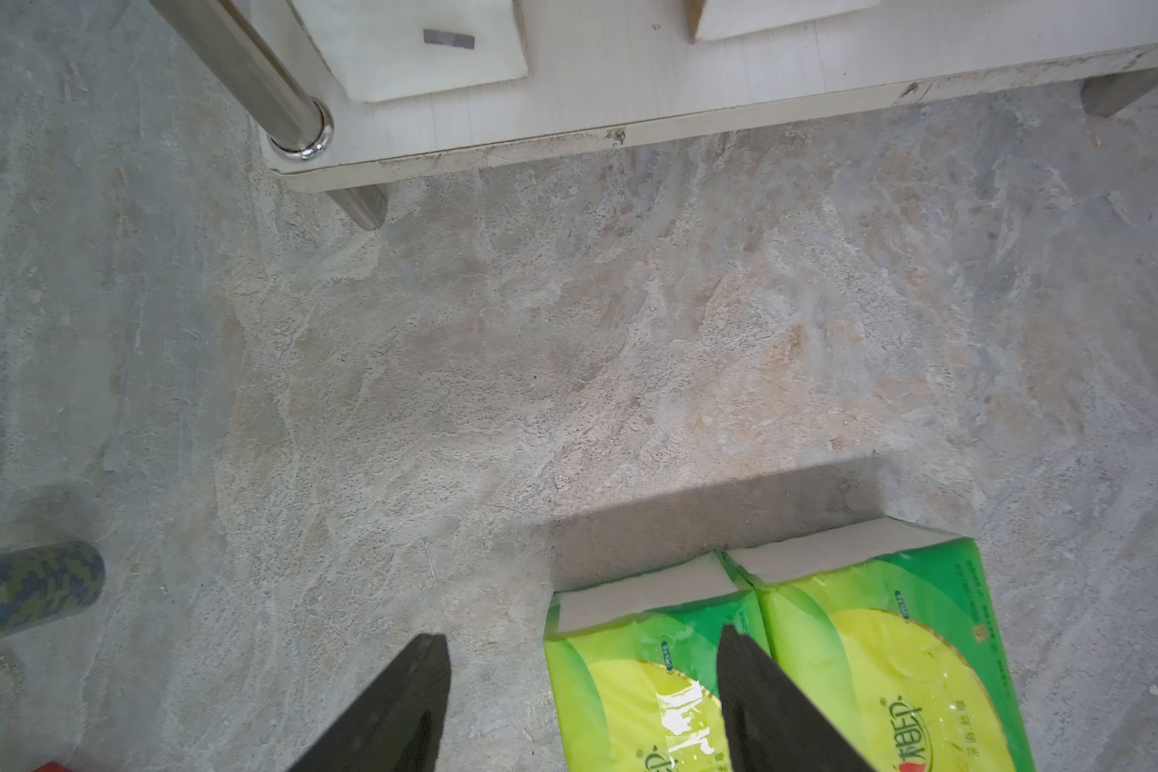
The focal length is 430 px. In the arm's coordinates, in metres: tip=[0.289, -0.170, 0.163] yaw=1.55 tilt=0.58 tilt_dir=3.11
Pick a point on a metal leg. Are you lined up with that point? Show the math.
Metal leg: pixel (1102, 94)
Where the gripper would land: (584, 531)
Offset right in the picture ≈ 0.305 m
Offset up in the picture ≈ 0.236 m
Picture right, in the arm's axes = (cos(yaw), sin(yaw)) = (cos(1.55), sin(1.55)) = (0.021, 1.000)
Picture up, in the arm's axes = (-sin(yaw), cos(yaw)) = (-1.000, 0.021)
Move = offset right × picture right + offset up × picture up = 0.305 × (0.021, 1.000) + 0.236 × (-1.000, 0.021) = (-0.230, 0.310) m
New position = tip + move = (0.289, -0.170) + (-0.230, 0.310) = (0.059, 0.140) m
Distance to move = √((-0.230)² + 0.310²) = 0.386 m
Lined up (within 0.02 m)? 0.386 ≥ 0.02, so no
